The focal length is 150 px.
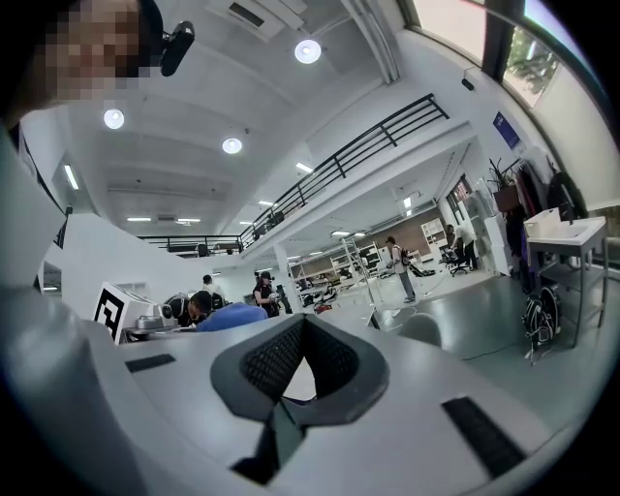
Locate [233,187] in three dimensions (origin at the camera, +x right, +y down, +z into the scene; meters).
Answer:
(-3.179, -2.376, 5.541)

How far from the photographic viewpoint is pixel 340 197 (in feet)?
9.89

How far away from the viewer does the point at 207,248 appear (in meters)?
5.43

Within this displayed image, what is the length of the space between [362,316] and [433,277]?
447.0cm

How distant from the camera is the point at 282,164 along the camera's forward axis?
4811 millimetres

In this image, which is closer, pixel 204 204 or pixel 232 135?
pixel 232 135

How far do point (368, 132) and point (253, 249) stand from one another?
16.298ft

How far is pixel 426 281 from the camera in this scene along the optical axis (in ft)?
12.23

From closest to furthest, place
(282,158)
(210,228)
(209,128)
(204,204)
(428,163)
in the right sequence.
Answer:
(428,163), (209,128), (282,158), (204,204), (210,228)

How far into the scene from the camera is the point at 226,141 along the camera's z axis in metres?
3.04

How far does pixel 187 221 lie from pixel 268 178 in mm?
5393

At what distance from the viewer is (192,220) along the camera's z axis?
21.807 feet

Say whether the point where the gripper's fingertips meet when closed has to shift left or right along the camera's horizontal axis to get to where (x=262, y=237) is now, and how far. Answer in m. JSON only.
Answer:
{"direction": "left", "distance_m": 1.557}

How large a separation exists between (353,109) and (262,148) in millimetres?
2975

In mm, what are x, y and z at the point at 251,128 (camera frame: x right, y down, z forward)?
(-1694, -3370, 3447)

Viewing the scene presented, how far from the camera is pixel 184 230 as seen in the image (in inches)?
283.87

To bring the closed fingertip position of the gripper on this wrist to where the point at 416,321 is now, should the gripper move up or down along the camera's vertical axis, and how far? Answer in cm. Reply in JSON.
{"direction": "down", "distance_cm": 38.8}

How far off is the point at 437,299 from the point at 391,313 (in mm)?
1010

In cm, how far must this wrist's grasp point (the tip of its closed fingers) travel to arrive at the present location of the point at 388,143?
352.0

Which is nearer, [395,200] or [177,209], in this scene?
[395,200]

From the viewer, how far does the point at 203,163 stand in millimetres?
3997

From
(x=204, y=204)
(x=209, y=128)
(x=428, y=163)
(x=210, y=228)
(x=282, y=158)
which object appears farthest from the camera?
(x=210, y=228)

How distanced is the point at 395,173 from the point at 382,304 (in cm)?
318.6

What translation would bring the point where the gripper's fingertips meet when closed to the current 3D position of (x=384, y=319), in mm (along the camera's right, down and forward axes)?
(1336, 1292, 2170)

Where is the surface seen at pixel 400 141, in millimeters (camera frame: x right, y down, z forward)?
(1835, -2058, 2316)

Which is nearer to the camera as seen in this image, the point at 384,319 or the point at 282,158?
the point at 384,319

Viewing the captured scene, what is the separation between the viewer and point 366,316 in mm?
1082
